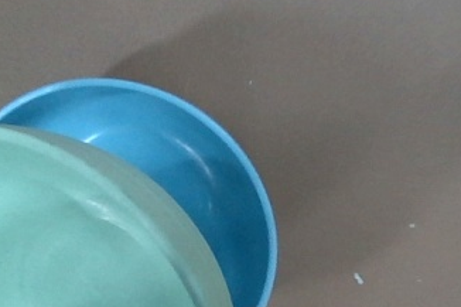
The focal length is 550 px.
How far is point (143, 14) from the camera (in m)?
0.245
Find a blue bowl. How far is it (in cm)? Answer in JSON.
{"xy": [176, 171], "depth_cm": 23.8}
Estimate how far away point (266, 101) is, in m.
0.249
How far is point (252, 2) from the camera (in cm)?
24.1
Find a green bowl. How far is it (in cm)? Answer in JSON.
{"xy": [0, 293], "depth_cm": 19.4}
